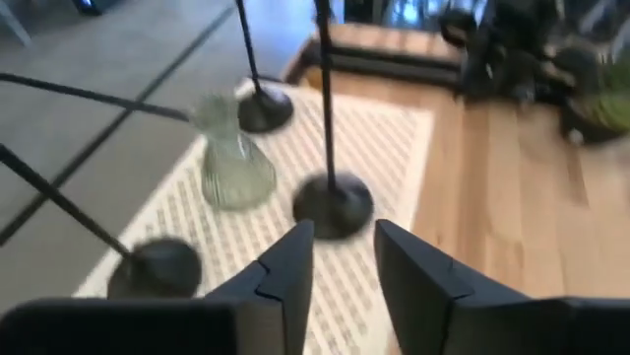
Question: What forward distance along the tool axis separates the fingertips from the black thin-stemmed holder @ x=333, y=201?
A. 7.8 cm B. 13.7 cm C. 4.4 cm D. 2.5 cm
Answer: B. 13.7 cm

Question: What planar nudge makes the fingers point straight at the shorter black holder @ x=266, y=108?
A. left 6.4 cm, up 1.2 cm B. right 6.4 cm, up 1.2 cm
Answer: A. left 6.4 cm, up 1.2 cm

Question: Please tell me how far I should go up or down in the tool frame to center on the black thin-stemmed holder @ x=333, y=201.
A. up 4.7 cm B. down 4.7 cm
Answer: B. down 4.7 cm

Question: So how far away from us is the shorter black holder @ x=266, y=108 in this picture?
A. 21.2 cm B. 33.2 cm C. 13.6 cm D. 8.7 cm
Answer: B. 33.2 cm

